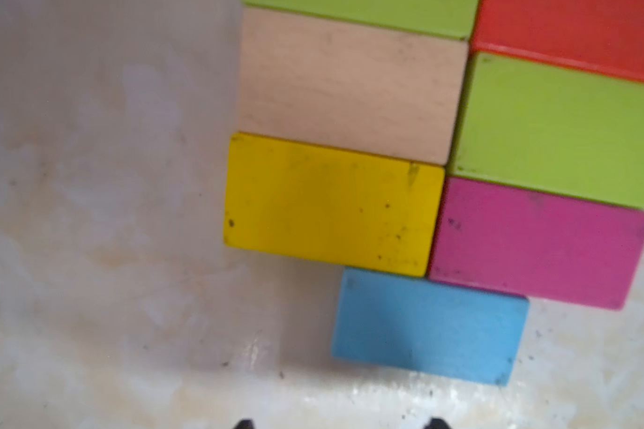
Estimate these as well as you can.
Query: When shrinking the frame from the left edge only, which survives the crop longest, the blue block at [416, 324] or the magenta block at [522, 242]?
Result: the magenta block
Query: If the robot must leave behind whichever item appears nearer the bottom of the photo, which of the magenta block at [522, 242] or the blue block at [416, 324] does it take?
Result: the magenta block
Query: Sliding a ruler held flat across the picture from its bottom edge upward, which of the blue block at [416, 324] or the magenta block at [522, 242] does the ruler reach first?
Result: the blue block
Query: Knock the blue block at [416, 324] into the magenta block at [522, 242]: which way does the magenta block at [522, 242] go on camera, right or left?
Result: right
